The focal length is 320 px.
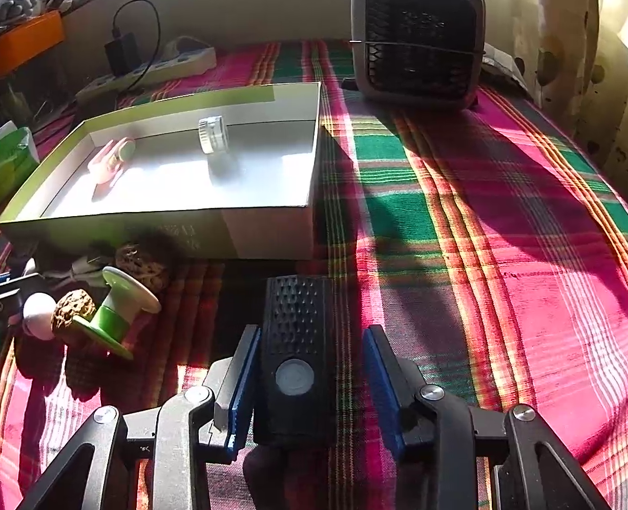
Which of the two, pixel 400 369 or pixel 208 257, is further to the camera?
pixel 208 257

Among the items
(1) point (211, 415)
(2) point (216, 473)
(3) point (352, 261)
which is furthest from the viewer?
(3) point (352, 261)

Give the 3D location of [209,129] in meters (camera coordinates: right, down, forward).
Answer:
(-0.074, -0.089, 0.203)

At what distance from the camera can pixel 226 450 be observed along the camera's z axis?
62mm

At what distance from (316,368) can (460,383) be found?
0.204ft

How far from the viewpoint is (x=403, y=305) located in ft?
0.452

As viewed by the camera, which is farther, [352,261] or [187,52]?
[187,52]

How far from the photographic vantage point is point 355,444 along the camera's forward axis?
0.101 meters

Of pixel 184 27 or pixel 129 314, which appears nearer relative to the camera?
pixel 129 314

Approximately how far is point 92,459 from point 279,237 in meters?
0.116

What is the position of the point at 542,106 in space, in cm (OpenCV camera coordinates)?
(30.1, -19.4, 29.8)

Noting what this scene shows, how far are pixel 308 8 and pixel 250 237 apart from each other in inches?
19.52

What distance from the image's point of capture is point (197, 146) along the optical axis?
231 mm

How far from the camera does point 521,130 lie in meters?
0.245

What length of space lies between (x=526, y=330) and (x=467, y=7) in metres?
0.240

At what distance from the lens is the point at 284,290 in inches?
4.69

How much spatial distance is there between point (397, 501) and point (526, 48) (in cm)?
54.6

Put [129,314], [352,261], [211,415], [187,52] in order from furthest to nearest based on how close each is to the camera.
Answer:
[187,52] > [352,261] > [129,314] > [211,415]

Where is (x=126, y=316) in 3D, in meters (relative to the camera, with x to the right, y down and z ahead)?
(-0.082, 0.027, 0.118)

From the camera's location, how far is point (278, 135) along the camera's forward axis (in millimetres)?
229

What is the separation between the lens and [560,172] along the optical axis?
20.2cm

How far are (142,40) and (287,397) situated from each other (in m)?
0.639

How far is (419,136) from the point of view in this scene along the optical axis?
0.227 metres
